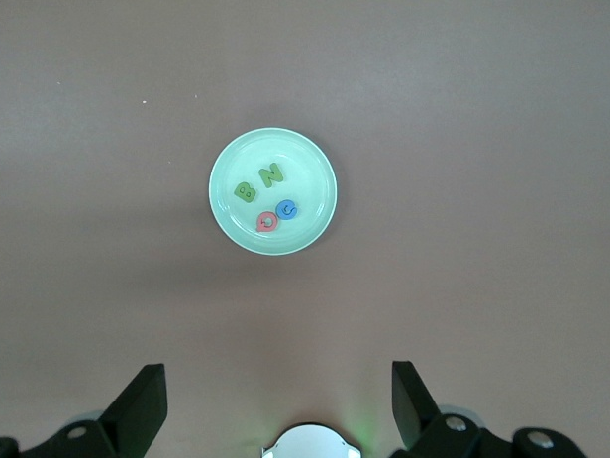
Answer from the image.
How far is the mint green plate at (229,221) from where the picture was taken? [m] 0.613 m
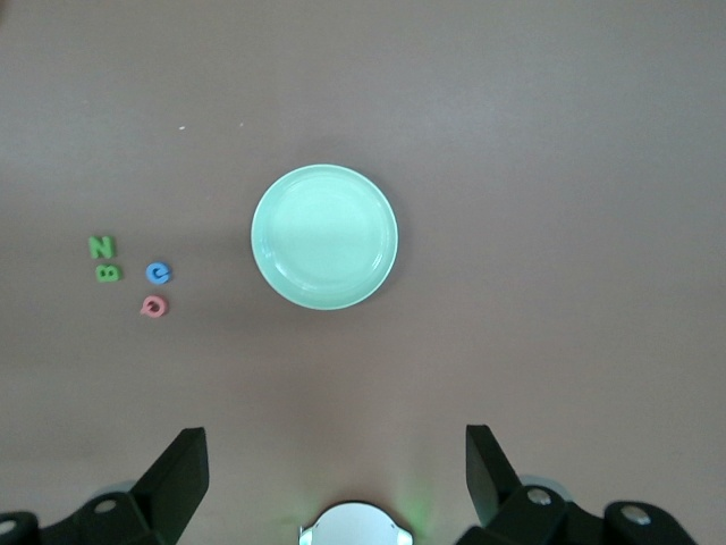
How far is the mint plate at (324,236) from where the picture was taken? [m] 0.613 m
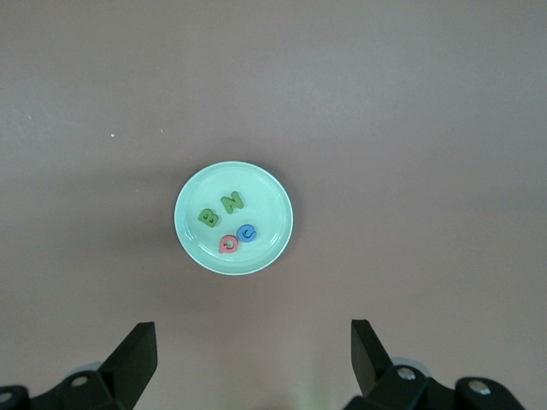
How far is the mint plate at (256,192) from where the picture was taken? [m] 0.566 m
